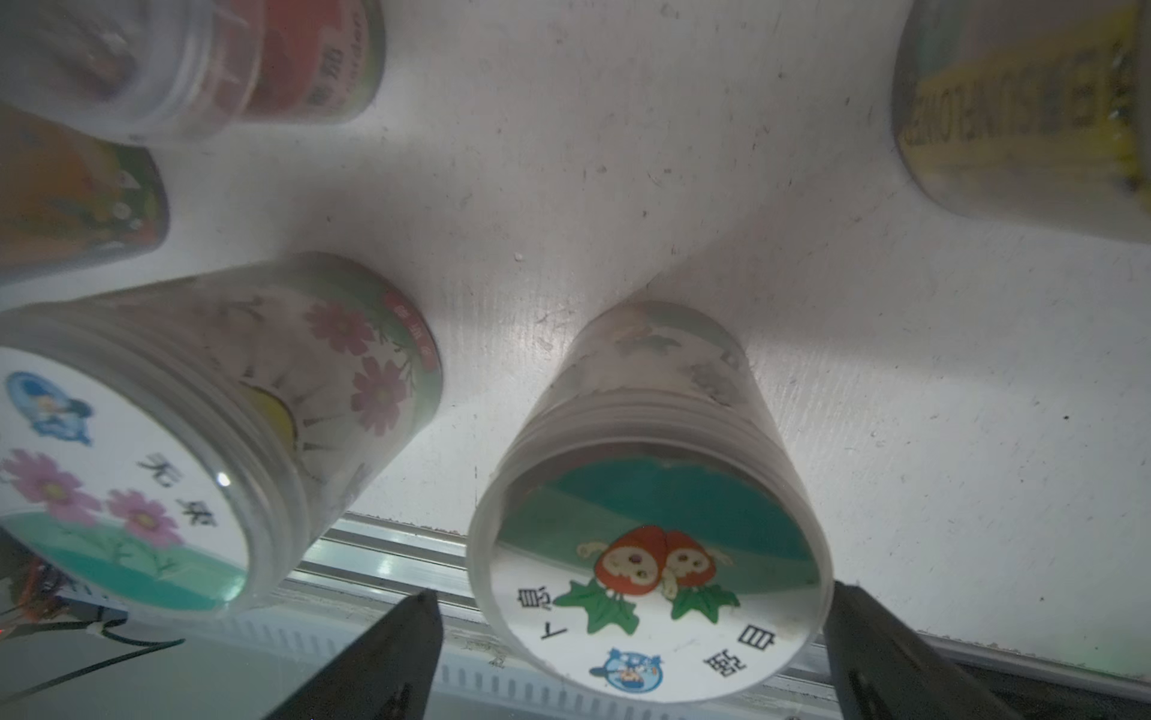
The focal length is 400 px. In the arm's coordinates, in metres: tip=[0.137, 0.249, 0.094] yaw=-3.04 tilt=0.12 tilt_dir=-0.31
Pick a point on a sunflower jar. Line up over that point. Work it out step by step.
Sunflower jar: at (210, 406)
Where the gripper would land: (605, 605)
Error right in the image ≈ -0.091 m
Error up in the image ≈ 0.041 m
Image right, in the arm's axes = (cos(yaw), sin(yaw)) = (cos(-3.04), sin(-3.04)) = (-0.995, -0.101)
Image up, in the arm's axes = (-sin(yaw), cos(yaw)) = (0.101, -0.995)
Move = error right · image right + error up · image up = -0.091 · (-0.995, -0.101) + 0.041 · (0.101, -0.995) = (0.095, -0.032) m
Goal = tip + move = (0.137, 0.249) + (0.095, -0.032) = (0.232, 0.217) m
Length of the move = √(0.095² + (-0.032)²) = 0.100 m
Already lined up (within 0.02 m)? 0.100 ≥ 0.02, so no
